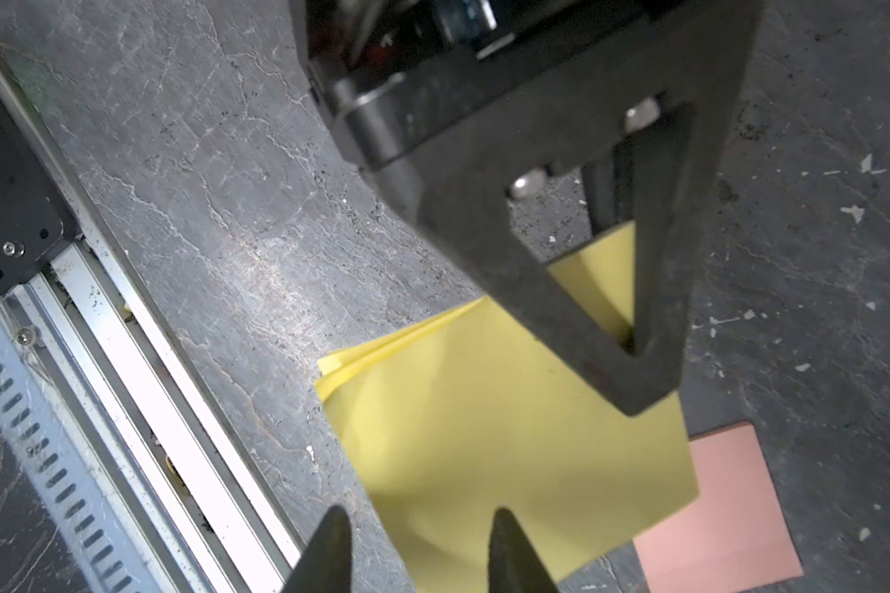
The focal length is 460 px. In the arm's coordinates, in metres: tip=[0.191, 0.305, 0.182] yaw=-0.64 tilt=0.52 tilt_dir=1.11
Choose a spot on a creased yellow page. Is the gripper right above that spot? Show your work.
Creased yellow page: at (473, 428)
Going straight down, the gripper lands at: (431, 510)
Offset right in the image ≈ 0.008 m
Offset up in the image ≈ 0.017 m
Image right, in the arm's axes = (cos(yaw), sin(yaw)) = (cos(-0.64), sin(-0.64)) = (0.802, -0.597)
Image up, in the arm's axes = (-sin(yaw), cos(yaw)) = (0.597, 0.802)
Move = offset right · image right + offset up · image up = 0.008 · (0.802, -0.597) + 0.017 · (0.597, 0.802) = (0.017, 0.009) m
Goal = tip + move = (0.191, 0.305) + (0.017, 0.009) = (0.208, 0.314) m
Distance to move = √(0.017² + 0.009²) = 0.019 m
Lined up (within 0.02 m)? 0.019 < 0.02, so yes
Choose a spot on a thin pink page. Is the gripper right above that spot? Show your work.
Thin pink page: at (719, 551)
Going straight down, the gripper lands at: (431, 510)
Offset right in the image ≈ 0.140 m
Offset up in the image ≈ -0.083 m
Image right, in the arm's axes = (cos(yaw), sin(yaw)) = (cos(-0.64), sin(-0.64)) = (0.802, -0.597)
Image up, in the arm's axes = (-sin(yaw), cos(yaw)) = (0.597, 0.802)
Move = offset right · image right + offset up · image up = 0.140 · (0.802, -0.597) + (-0.083) · (0.597, 0.802) = (0.063, -0.150) m
Goal = tip + move = (0.191, 0.305) + (0.063, -0.150) = (0.254, 0.155) m
Distance to move = √(0.063² + (-0.150)²) = 0.163 m
Lined up (within 0.02 m)? 0.163 ≥ 0.02, so no
